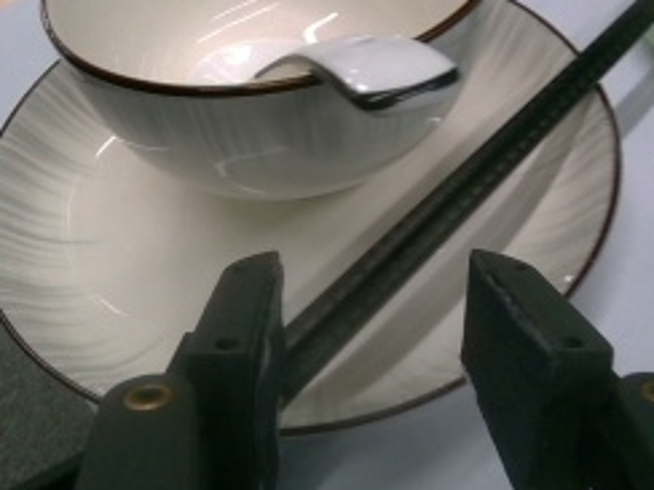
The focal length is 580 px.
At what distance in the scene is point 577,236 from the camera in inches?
5.74

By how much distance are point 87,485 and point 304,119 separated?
0.276 ft

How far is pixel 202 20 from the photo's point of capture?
0.189 meters

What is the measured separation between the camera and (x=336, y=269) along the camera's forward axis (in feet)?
0.559

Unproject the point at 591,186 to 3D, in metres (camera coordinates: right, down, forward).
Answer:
(0.069, -0.015, 0.154)

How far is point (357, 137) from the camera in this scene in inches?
5.17

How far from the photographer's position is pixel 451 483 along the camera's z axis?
13.7cm

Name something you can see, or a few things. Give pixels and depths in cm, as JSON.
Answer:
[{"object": "chopsticks", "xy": [462, 188], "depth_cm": 14.2}]

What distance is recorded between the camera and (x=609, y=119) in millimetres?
159

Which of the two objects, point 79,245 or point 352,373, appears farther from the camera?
point 79,245

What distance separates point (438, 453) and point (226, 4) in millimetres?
152

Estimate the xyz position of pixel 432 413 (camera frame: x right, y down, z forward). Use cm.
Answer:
(2.7, 4.3, 14.7)

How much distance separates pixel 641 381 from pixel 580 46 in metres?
0.194

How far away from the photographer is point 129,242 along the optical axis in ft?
0.598

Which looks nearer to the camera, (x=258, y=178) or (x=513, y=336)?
(x=513, y=336)

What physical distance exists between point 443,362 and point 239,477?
7.7cm

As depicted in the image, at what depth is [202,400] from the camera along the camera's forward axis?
2.90 inches

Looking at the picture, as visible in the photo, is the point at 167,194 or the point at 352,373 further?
the point at 167,194
